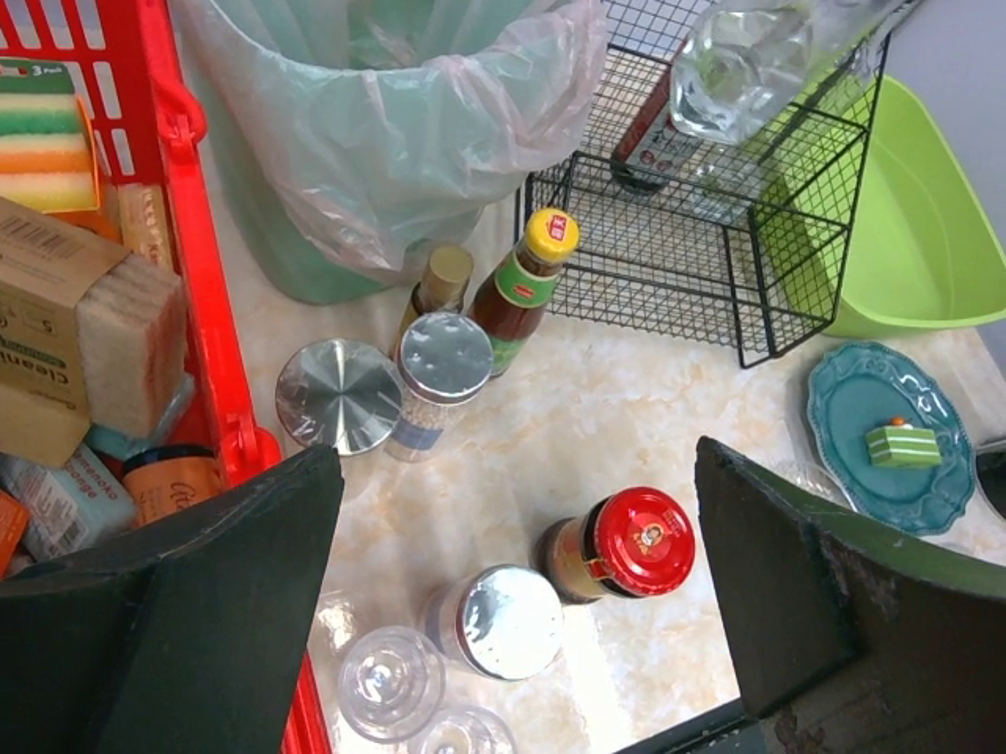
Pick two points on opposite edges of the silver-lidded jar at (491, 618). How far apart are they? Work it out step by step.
True size ≈ 5.2 cm
Edges: (491, 569), (491, 676)
Size in the image = 676 - 569 = 107 px
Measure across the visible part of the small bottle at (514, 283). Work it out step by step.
True size ≈ 4.2 cm
Edges: (496, 270), (545, 306)
Size in the image = √((545 - 496)² + (306 - 270)²) = 61 px
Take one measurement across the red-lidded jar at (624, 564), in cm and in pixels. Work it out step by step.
True size ≈ 5.9 cm
Edges: (596, 506), (640, 597)
Size in the image = √((640 - 596)² + (597 - 506)²) = 101 px
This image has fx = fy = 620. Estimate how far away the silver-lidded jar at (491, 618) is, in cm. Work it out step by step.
Distance = focal length × true size / size in the image = 620 × 5.2 / 107 = 30.1 cm
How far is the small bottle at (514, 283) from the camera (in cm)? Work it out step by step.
Distance = focal length × true size / size in the image = 620 × 4.2 / 61 = 42.7 cm
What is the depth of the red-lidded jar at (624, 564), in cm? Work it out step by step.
Distance = focal length × true size / size in the image = 620 × 5.9 / 101 = 36.2 cm
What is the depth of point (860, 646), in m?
0.08
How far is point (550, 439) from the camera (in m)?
0.53
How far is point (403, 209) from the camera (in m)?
0.37
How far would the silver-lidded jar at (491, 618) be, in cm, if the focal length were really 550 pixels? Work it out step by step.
Distance = focal length × true size / size in the image = 550 × 5.2 / 107 = 26.7 cm
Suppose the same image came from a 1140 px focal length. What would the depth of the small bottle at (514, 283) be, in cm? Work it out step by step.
Distance = focal length × true size / size in the image = 1140 × 4.2 / 61 = 78.5 cm
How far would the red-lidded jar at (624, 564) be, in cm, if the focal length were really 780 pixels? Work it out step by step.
Distance = focal length × true size / size in the image = 780 × 5.9 / 101 = 45.6 cm
